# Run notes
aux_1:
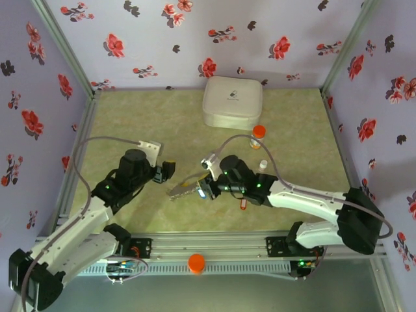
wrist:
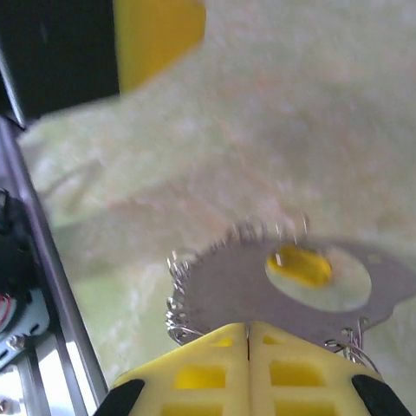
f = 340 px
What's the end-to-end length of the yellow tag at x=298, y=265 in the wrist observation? 0.044 metres
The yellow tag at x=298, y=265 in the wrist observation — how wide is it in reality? 0.024 metres
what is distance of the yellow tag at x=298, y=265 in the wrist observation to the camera 0.246 metres
